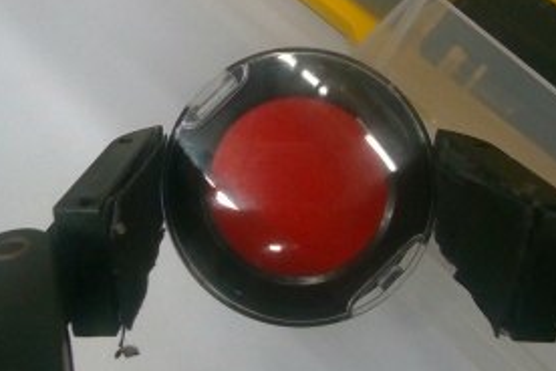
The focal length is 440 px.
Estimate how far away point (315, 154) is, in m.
0.083
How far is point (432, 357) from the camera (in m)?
0.214
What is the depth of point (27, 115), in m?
0.249
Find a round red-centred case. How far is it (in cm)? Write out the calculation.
Pixel: (301, 188)
Opposite edges: (299, 49), (299, 325)
Apparent span = 325 − 49 = 276 px
Real span ≈ 5.2 cm
Depth = focal length × real span / apparent span = 440 × 5.2 / 276 = 8.3 cm
